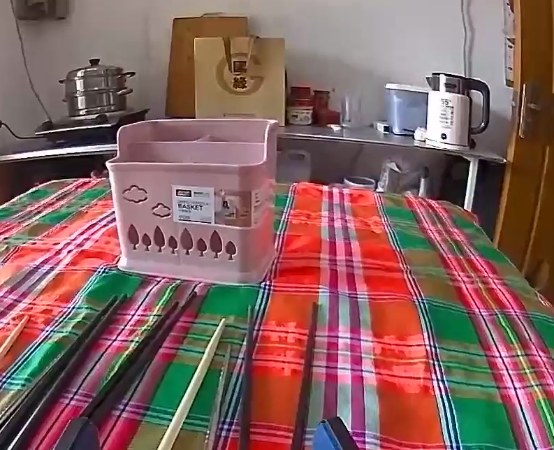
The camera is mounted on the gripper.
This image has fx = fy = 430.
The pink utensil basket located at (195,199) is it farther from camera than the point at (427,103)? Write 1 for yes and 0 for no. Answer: 0
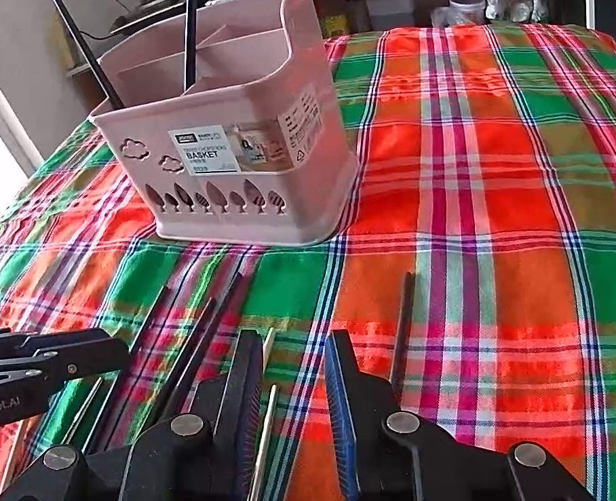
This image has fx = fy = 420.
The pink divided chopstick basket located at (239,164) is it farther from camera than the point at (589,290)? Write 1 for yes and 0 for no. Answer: 1
